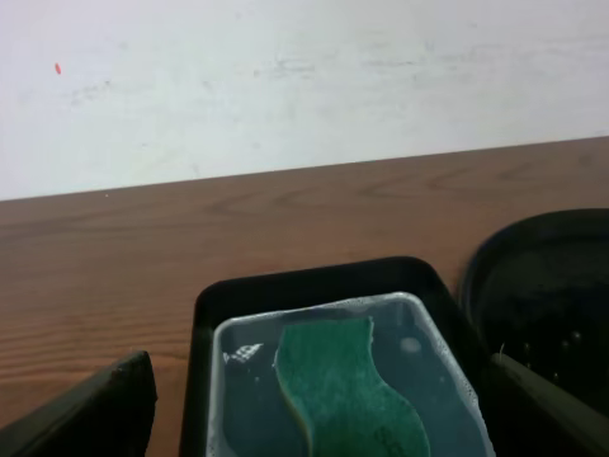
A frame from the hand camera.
Guess how far the sponge tray at pixel (245, 406) is from the lens. Around 26.7 cm.
The surface at (251, 422) or the surface at (490, 75): which one is farther away from the camera? The surface at (490, 75) is the more distant one.
Could you estimate how far the surface at (416, 382) is from the camera? The surface at (416, 382) sits about 27.4 cm away.
Could you estimate how far the surface at (114, 46) is from the camera? The depth is 49.4 cm.
Please tell me whether the surface at (198, 241) or the surface at (341, 410) is farther from the camera. That would be the surface at (198, 241).
What's the camera's distance to the surface at (585, 366)? Maybe 27.7 cm.
Distance from the sponge tray at pixel (245, 406) to the surface at (341, 410)? My estimate is 6.8 cm.
